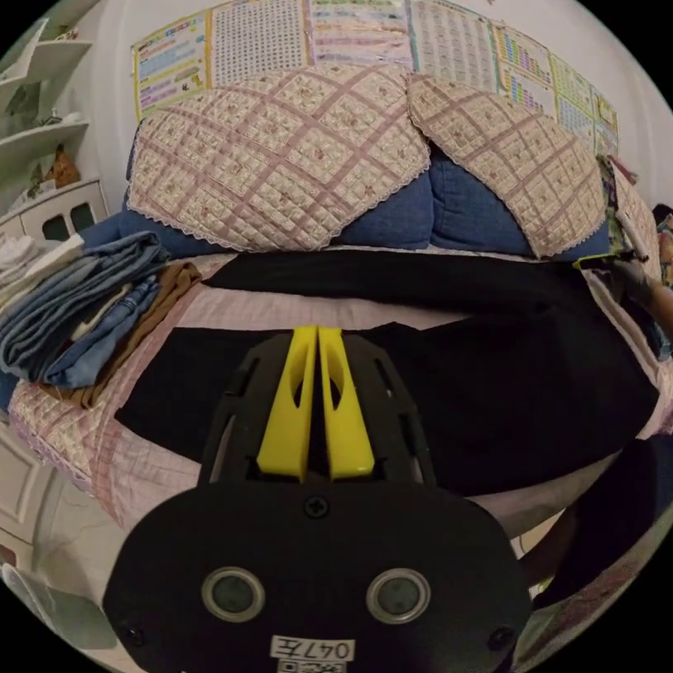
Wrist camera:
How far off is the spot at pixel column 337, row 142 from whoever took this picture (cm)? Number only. 53.0
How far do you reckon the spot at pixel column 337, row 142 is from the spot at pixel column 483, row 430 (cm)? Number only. 74.7
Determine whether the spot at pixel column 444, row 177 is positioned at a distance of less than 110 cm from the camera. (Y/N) Y.
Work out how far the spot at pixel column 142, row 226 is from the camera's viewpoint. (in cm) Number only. 55.9
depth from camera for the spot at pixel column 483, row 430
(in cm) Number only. 24.3
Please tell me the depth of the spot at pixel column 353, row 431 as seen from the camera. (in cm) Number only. 7.2
